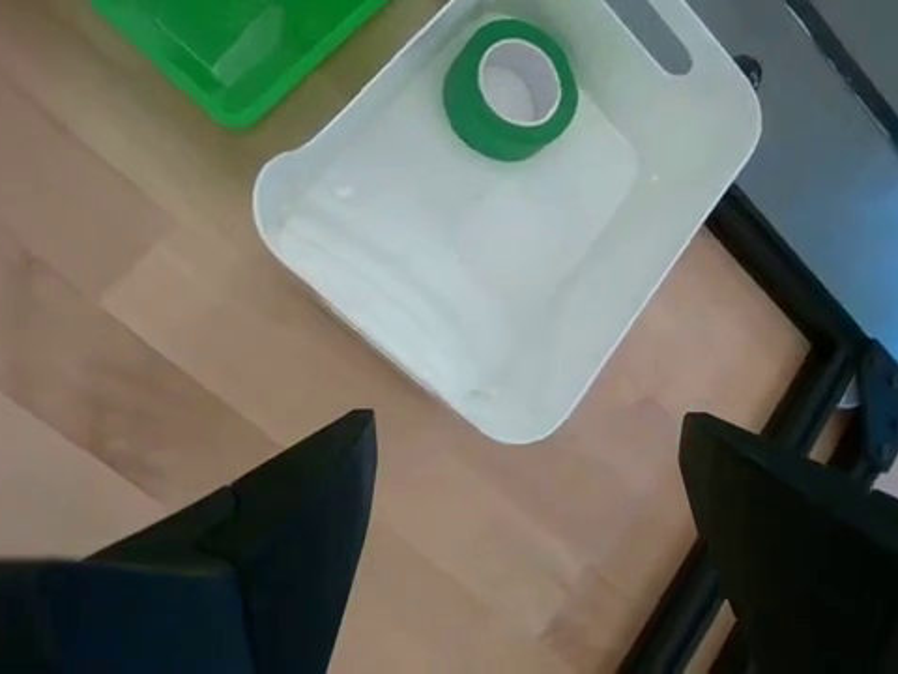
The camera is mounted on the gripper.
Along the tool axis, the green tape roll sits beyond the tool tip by 22.2 cm.
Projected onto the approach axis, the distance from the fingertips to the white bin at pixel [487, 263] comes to 20.1 cm.
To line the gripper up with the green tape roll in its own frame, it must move 6.1 cm up.
